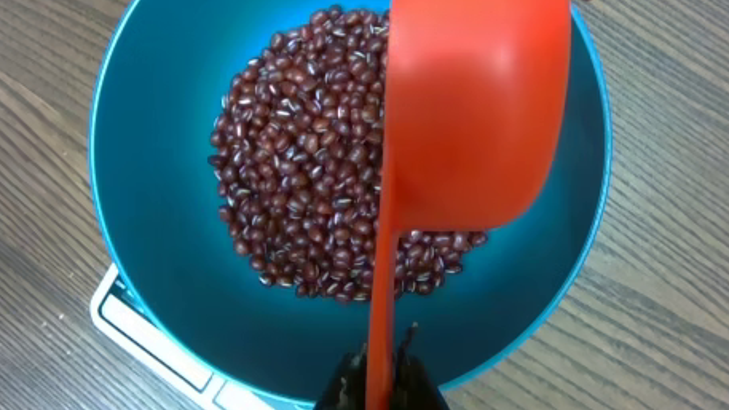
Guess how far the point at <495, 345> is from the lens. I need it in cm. 16.1 cm.
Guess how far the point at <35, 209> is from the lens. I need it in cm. 28.9 cm.
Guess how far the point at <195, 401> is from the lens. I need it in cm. 26.3 cm.
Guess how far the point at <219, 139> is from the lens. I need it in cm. 22.0 cm.
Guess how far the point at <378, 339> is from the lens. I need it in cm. 7.9 cm.
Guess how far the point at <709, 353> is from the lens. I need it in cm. 24.5 cm.
